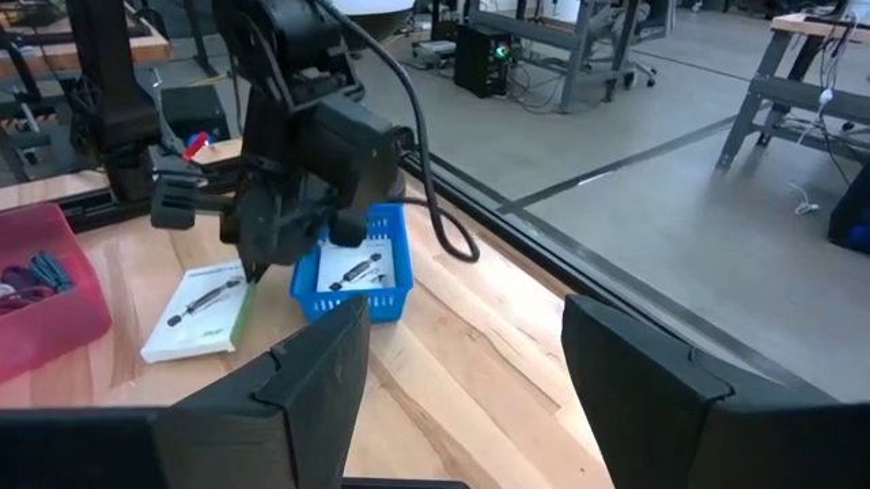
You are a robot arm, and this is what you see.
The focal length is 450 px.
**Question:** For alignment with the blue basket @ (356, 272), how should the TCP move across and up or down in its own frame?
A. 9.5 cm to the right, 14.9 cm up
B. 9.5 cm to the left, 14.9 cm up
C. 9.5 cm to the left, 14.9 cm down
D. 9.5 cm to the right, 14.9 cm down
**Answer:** C

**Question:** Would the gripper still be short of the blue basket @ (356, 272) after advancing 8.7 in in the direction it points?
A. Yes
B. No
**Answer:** A

